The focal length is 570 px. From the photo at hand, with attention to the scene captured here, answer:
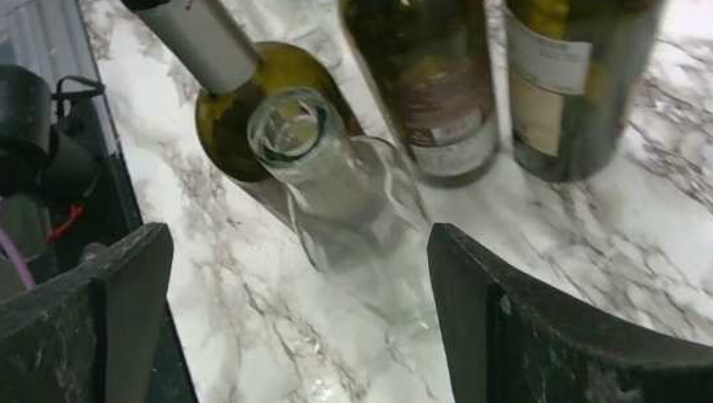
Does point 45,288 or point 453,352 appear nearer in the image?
point 45,288

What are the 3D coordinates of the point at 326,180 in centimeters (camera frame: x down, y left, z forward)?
(-0.7, 1.0, 18.8)

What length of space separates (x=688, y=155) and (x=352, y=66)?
26.4cm

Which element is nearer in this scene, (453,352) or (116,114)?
(453,352)

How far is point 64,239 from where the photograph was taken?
1.665ft

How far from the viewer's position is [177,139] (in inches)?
20.45

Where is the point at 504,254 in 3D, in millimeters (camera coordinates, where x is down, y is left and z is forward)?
(36, -102, 406)

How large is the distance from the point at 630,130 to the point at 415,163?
15.4 centimetres

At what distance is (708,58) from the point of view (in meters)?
0.42

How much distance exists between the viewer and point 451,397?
1.258 ft

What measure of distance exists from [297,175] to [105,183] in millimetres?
402

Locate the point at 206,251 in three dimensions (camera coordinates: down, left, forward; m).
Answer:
(0.041, 0.125, 0.470)

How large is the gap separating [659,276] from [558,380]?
348mm

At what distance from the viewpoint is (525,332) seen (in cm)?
8.3

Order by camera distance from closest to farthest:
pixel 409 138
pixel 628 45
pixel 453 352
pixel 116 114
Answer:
pixel 453 352 → pixel 628 45 → pixel 409 138 → pixel 116 114

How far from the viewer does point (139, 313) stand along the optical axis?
12.1 centimetres

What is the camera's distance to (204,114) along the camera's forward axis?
0.26 meters

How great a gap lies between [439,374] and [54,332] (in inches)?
13.25

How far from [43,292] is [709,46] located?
1.525 ft

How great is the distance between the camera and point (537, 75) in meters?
0.29

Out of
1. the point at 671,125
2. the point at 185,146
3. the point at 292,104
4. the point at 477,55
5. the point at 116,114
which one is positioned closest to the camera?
the point at 292,104

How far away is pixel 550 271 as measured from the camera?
15.51 inches

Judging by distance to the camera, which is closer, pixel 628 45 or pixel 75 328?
pixel 75 328
